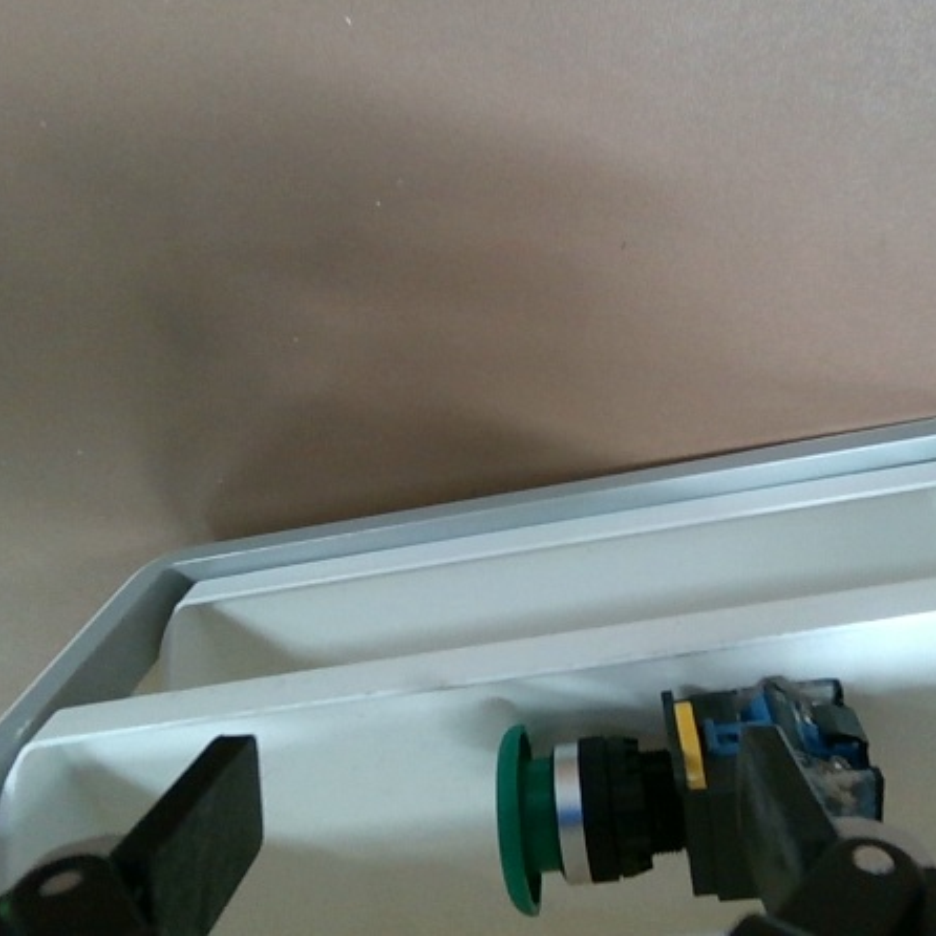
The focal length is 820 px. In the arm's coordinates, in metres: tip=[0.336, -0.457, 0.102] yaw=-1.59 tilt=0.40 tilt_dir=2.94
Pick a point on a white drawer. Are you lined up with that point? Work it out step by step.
White drawer: at (508, 653)
Going straight down, the gripper lands at: (515, 685)
Gap right in the image ≈ -0.002 m
Gap up in the image ≈ 0.003 m
Image right, in the arm's axes = (cos(yaw), sin(yaw)) = (cos(-1.59), sin(-1.59)) = (-0.019, -1.000)
Image up, in the arm's axes = (-sin(yaw), cos(yaw)) = (1.000, -0.019)
Move = gap right * image right + gap up * image up = -0.002 * (-0.019, -1.000) + 0.003 * (1.000, -0.019) = (0.003, 0.002) m
Goal = tip + move = (0.336, -0.457) + (0.003, 0.002) = (0.339, -0.455) m
Length of the move = sqrt(0.003^2 + 0.002^2) = 0.004 m
Lined up (within 0.02 m)? 0.004 < 0.02, so yes
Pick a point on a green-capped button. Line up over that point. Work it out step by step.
Green-capped button: at (603, 811)
Going straight down, the gripper lands at: (515, 685)
Gap right in the image ≈ 0.020 m
Gap up in the image ≈ -0.009 m
Image right, in the arm's axes = (cos(yaw), sin(yaw)) = (cos(-1.59), sin(-1.59)) = (-0.019, -1.000)
Image up, in the arm's axes = (-sin(yaw), cos(yaw)) = (1.000, -0.019)
Move = gap right * image right + gap up * image up = 0.020 * (-0.019, -1.000) + (-0.009) * (1.000, -0.019) = (-0.009, -0.020) m
Goal = tip + move = (0.336, -0.457) + (-0.009, -0.020) = (0.327, -0.477) m
Length of the move = sqrt((-0.009)^2 + (-0.020)^2) = 0.022 m
Lined up before the move (within 0.02 m)? 0.022 >= 0.02, so no
